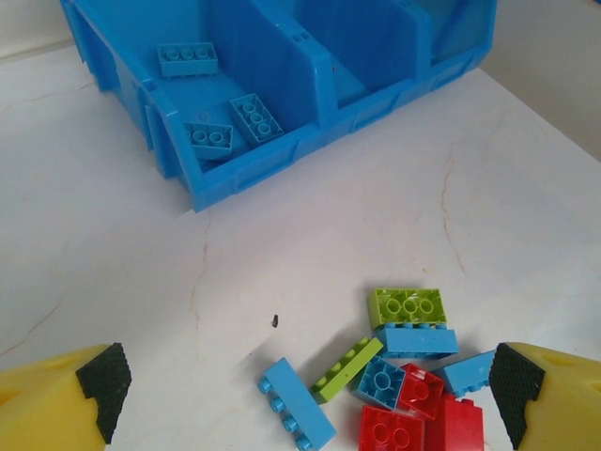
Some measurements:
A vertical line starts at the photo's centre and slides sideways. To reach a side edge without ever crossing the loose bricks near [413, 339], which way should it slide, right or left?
left
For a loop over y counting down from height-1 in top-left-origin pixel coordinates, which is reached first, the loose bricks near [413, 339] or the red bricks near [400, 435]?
the red bricks
